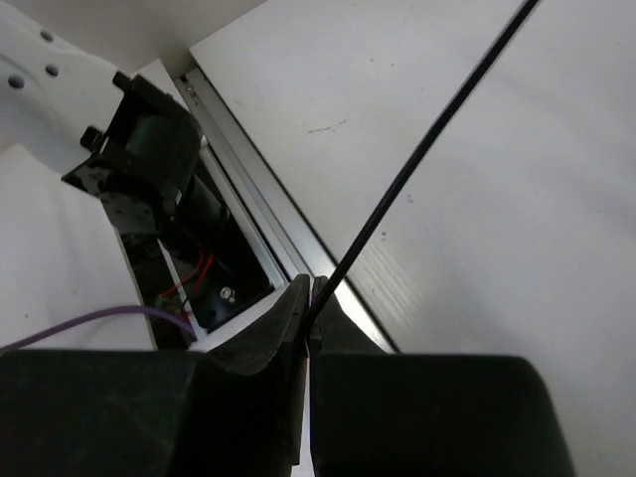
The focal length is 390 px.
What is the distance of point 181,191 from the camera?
10.66 inches

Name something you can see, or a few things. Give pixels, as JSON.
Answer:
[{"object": "thin black cable", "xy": [411, 163]}]

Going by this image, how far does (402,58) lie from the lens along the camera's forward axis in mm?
423

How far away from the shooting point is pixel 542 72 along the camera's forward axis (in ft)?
1.214

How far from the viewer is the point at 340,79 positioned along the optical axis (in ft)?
1.413

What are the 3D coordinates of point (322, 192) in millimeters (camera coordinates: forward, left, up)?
(366, 4, 41)

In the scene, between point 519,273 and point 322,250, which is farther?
point 322,250

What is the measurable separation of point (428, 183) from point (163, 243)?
0.779ft

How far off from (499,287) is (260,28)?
1.450ft

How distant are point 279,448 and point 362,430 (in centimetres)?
4.5

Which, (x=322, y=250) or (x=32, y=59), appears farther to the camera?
(x=322, y=250)

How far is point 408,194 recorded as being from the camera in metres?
0.343

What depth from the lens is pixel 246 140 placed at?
0.430 meters

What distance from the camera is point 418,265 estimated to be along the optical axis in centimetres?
31.1

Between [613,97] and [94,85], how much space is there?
1.329 ft

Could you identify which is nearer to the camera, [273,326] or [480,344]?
[273,326]

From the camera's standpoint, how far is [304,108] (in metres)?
0.423

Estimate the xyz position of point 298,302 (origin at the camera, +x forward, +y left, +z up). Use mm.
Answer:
(113, 8, -19)
